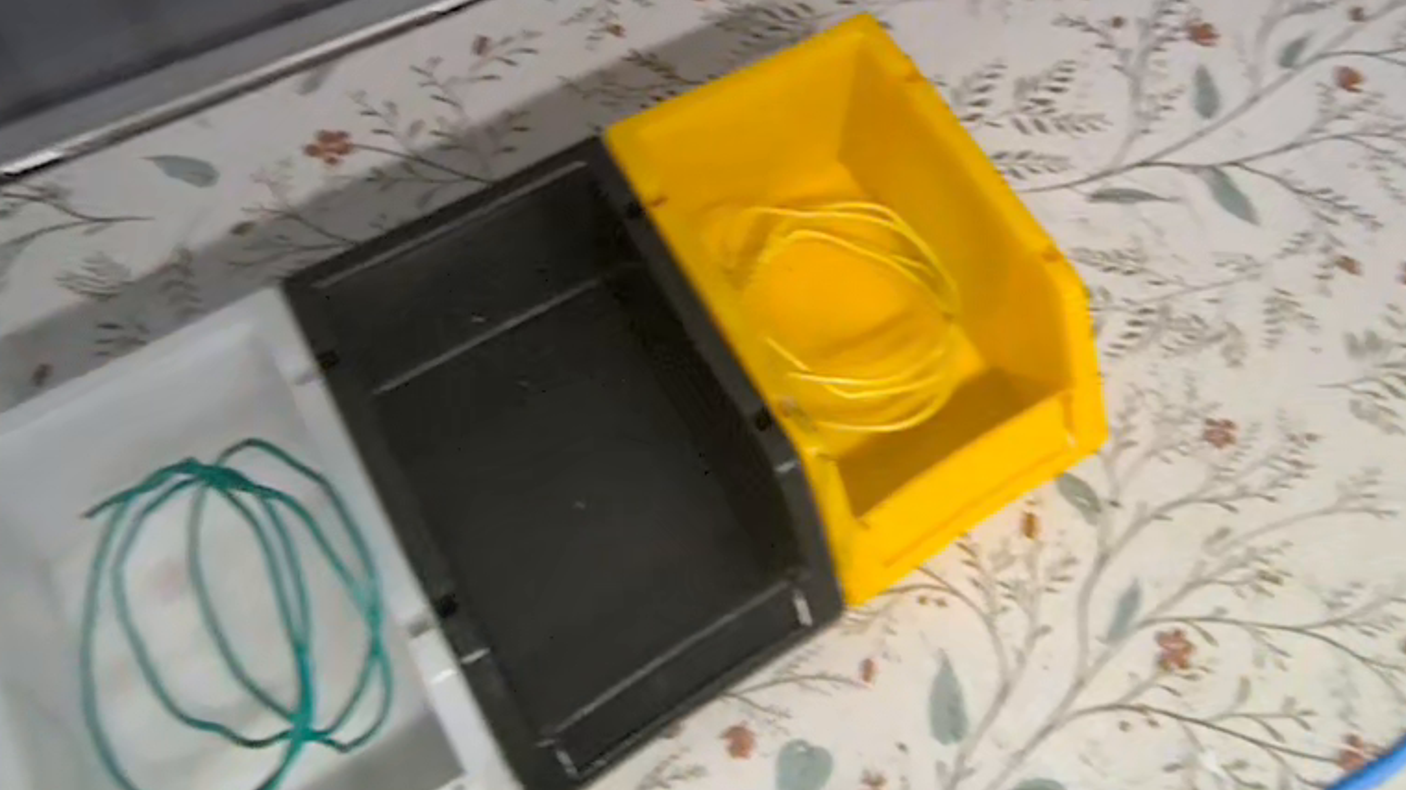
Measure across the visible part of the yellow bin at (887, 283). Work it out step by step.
Physical span ≈ 18.2 cm
Opposite edges: (762, 61), (998, 508)
Span in pixels = √((998 − 762)² + (508 − 61)²) = 505 px
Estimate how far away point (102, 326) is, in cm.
48.9
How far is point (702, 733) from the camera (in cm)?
44.3
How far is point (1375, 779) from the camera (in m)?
0.45
